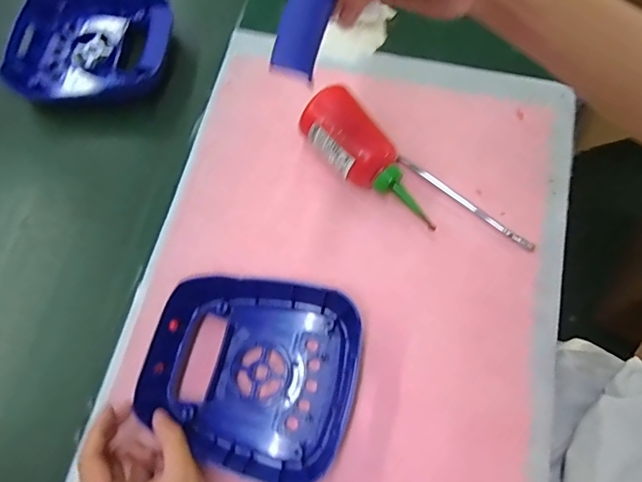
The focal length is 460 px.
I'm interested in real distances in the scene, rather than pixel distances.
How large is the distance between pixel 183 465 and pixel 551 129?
0.479 m

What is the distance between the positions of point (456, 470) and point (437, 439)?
0.102 ft

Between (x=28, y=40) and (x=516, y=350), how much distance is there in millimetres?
644

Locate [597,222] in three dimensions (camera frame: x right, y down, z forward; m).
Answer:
(0.633, -0.040, 1.039)

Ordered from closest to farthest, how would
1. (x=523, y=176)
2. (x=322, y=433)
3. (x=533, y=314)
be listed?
(x=322, y=433), (x=533, y=314), (x=523, y=176)

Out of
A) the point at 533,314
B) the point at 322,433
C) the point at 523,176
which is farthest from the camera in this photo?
the point at 523,176

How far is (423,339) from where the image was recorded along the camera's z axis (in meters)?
0.461

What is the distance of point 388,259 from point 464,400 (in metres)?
0.158

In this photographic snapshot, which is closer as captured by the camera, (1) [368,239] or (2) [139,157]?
(1) [368,239]

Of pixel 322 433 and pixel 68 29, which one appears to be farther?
pixel 68 29

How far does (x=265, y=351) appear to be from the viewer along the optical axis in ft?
1.358

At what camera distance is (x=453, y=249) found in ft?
1.518

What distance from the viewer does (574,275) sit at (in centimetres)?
110.1

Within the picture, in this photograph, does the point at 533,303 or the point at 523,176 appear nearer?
the point at 533,303

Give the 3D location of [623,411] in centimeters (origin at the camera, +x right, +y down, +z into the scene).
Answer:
(29.3, 16.5, 42.9)

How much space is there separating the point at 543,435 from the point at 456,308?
0.454 ft

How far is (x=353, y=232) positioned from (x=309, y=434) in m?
0.205

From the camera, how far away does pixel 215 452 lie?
386mm

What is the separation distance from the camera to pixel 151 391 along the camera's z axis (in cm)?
37.9

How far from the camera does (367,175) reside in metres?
0.453

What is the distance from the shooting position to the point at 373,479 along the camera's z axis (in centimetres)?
41.3

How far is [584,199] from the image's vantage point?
1.035 meters

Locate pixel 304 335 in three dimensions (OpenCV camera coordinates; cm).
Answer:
(-1.5, 8.9, 42.1)
